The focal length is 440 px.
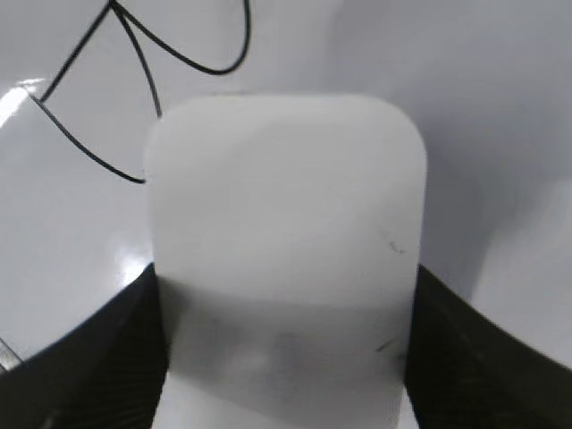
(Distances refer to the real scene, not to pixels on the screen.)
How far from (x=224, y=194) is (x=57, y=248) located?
0.147m

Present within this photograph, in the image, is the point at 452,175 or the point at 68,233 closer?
the point at 452,175

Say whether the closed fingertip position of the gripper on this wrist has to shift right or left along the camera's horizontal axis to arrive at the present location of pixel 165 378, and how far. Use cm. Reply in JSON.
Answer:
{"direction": "left", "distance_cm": 2.9}

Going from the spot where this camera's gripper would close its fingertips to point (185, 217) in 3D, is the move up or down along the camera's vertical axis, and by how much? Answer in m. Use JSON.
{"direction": "up", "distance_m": 0.021}

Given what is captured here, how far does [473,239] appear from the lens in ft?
0.580

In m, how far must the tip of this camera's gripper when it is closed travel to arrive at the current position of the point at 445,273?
0.090

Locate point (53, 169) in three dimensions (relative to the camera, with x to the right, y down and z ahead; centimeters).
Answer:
(-10.6, -1.3, 19.9)

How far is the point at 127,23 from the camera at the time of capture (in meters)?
0.179

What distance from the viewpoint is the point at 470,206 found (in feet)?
0.571

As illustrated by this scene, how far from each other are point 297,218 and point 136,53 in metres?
0.121

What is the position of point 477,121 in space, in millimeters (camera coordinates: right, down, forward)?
(71, -29, 166)

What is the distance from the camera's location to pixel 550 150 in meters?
0.165

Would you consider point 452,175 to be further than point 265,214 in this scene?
Yes

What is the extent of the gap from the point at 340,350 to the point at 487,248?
96 millimetres

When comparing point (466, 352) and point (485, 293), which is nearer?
point (466, 352)

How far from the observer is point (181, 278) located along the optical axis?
0.106 metres

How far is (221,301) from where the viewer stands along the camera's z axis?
10.7 cm

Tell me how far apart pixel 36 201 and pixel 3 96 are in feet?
0.157

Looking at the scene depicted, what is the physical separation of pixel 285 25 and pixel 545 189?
0.117 m

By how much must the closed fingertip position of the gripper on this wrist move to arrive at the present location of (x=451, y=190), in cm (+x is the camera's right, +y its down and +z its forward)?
(6.6, -2.8, 5.3)

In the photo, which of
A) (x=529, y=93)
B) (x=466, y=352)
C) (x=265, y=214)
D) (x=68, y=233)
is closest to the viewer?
(x=466, y=352)

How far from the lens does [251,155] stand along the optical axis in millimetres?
97

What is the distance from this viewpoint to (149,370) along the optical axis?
0.098m

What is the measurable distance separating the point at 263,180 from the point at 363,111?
0.088 feet

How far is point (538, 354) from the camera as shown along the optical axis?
76 mm

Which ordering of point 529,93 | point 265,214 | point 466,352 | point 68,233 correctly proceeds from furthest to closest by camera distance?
point 68,233
point 529,93
point 265,214
point 466,352

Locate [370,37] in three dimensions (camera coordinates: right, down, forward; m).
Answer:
(0.031, -0.061, 0.166)
